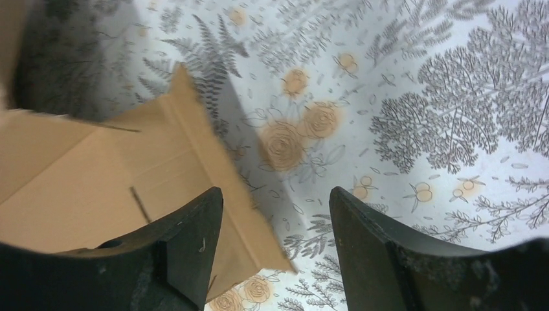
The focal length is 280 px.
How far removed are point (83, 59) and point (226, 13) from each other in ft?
0.616

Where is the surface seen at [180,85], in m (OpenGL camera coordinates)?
(-0.093, 0.071, -0.270)

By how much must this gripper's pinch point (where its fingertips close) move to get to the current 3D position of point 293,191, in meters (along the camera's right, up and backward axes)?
(0.015, -0.011, -0.099)

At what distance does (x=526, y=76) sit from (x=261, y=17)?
0.200 metres

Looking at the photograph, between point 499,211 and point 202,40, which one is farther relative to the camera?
point 202,40

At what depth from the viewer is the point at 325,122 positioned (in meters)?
0.233

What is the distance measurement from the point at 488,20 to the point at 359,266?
20.0 centimetres

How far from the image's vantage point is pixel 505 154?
193 mm

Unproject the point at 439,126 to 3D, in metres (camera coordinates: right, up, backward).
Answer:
(0.120, 0.024, -0.205)

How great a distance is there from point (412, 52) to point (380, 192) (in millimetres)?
108

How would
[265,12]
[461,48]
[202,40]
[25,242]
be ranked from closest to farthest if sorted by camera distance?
[461,48] < [265,12] < [202,40] < [25,242]

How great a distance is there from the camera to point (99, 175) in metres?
0.255

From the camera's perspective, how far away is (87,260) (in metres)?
0.043

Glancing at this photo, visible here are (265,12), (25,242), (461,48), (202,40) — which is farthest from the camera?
(25,242)

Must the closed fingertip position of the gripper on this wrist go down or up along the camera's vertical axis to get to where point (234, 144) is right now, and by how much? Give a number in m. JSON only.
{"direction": "up", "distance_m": 0.032}

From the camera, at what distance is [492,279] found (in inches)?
1.54

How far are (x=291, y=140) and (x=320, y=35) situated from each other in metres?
0.089

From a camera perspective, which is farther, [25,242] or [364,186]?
[25,242]

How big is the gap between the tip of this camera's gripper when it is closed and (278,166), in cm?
10.2

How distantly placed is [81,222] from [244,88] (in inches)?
8.00

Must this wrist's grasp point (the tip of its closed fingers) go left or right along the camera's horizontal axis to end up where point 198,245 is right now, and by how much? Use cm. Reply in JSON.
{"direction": "left", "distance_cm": 2.7}

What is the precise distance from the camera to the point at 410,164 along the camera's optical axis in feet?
0.703

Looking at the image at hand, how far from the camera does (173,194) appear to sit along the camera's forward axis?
0.243 m

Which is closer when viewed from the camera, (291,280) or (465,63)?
(465,63)

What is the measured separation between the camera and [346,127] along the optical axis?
228 mm

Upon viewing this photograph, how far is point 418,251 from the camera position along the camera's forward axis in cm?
6.2

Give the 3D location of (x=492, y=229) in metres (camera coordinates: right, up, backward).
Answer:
(0.156, -0.051, -0.200)
